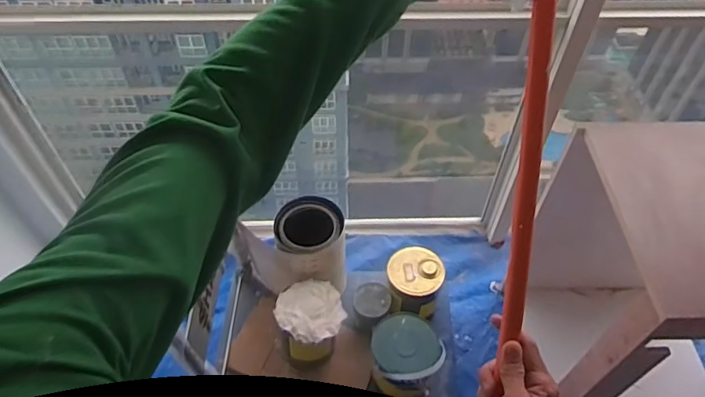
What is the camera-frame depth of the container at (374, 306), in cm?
155.1
